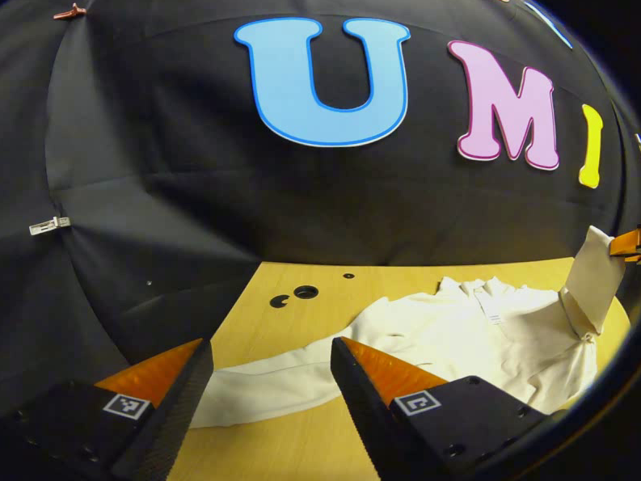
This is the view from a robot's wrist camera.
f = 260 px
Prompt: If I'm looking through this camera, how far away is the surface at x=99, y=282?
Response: ~45.1 cm.

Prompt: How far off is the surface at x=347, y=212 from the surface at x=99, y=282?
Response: ~63.1 cm.

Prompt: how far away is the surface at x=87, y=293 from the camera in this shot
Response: ~42.8 cm.

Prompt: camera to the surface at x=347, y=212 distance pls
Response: ~58.0 cm.

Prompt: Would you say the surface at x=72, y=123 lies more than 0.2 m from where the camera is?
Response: Yes.

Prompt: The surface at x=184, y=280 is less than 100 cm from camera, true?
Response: Yes.

